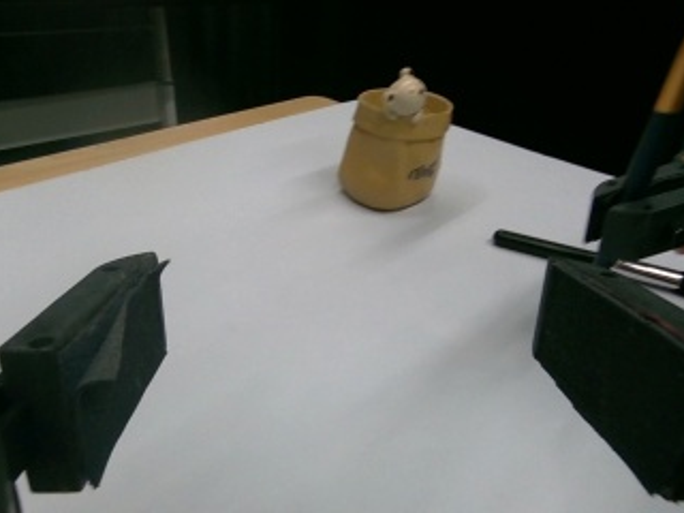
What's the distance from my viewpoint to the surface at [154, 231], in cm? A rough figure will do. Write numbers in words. thirty-two centimetres
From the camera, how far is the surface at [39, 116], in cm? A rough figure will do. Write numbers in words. one hundred forty-four centimetres
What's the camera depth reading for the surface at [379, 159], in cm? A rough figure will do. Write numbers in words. thirty-five centimetres
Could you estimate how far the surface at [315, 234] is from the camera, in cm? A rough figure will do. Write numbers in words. thirty-four centimetres
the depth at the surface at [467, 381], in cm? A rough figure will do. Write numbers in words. twenty-four centimetres
